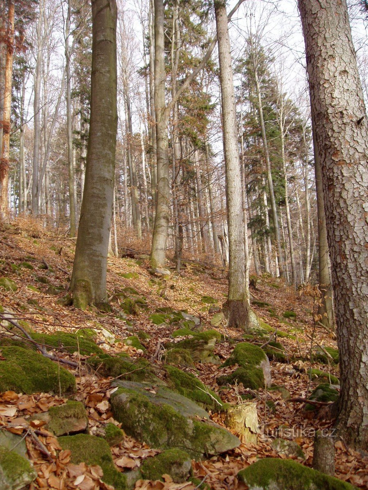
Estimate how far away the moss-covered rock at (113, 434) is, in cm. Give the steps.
Endpoints: (111, 422), (111, 446)
True span: about 19.9 cm
Span in the image = 446 - 422 = 24 px
Focal length: about 330 px
Depth = focal length * true span / span in the image = 330 * 19.9 / 24 = 273.6 cm
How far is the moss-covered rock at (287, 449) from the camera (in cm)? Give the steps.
Endpoints: (270, 445), (303, 453)
True span: about 33.0 cm
Span in the image = sqrt((303 - 270)^2 + (453 - 445)^2) = 34 px
Depth = focal length * true span / span in the image = 330 * 33.0 / 34 = 320.3 cm
